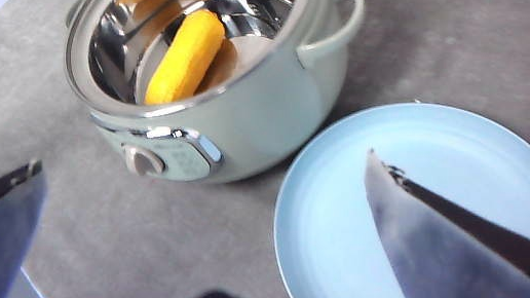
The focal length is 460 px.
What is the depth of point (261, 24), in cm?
48.5
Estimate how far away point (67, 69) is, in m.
0.420
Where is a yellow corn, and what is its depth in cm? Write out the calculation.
Pixel: (179, 74)
Edges: (167, 51), (206, 72)
Size in pixels = sqrt((206 - 167)**2 + (72 - 51)**2) = 44 px
True size ~ 4.2 cm
Depth = focal length * true size / size in pixels = 460 * 4.2 / 44 = 43.9 cm
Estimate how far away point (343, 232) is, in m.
0.362
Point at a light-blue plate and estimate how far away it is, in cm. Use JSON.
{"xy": [453, 151], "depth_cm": 36.2}
